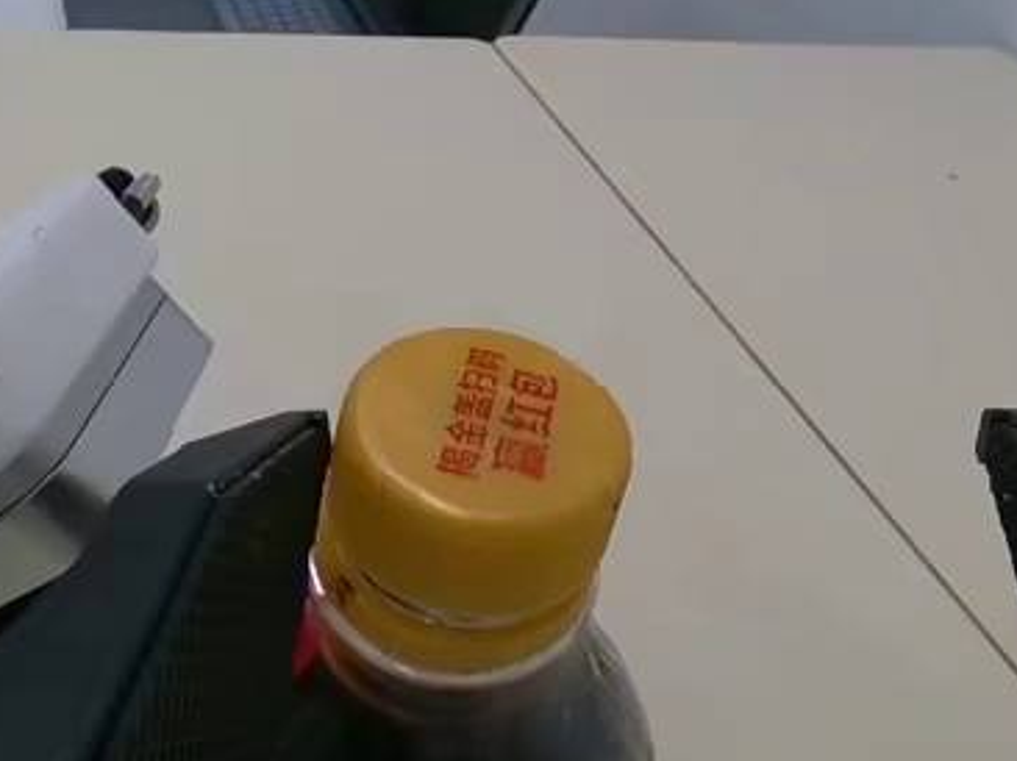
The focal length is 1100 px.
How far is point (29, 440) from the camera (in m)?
0.105
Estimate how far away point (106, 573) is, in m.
0.069
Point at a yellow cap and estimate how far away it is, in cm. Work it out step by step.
Location: (482, 459)
Edges: (418, 662), (518, 338)
Size in the image = √((518 - 418)² + (662 - 338)²) = 339 px
Actual size ≈ 3.3 cm
Depth = focal length × actual size / size in the image = 1100 × 3.3 / 339 = 10.7 cm
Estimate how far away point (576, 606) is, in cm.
10.6
